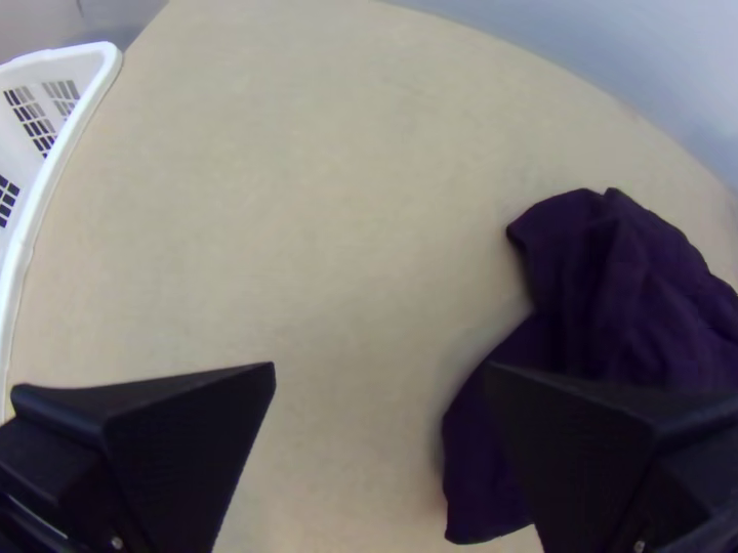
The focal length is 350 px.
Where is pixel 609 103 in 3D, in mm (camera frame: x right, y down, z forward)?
(308, -226, 339)

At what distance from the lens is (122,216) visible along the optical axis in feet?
0.694

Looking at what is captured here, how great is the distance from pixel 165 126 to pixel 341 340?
0.221m

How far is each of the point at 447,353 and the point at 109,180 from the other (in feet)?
0.939

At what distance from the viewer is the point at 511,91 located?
0.992ft

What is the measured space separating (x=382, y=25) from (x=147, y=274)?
32.1cm

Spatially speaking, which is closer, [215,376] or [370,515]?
[215,376]

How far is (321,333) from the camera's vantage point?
215mm

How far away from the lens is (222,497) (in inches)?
2.81

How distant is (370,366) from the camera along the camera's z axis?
215 millimetres

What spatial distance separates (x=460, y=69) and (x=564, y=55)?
29.0 cm

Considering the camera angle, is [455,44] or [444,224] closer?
[444,224]

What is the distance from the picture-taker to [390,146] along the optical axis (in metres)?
0.258

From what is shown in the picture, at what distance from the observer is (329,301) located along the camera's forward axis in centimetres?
22.1

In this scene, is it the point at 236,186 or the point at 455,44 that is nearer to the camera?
the point at 236,186

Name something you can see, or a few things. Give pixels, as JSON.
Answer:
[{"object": "shirt", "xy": [628, 298]}]

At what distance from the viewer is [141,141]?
228mm

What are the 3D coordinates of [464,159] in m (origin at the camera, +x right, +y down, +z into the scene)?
(0.077, -0.095, 0.267)
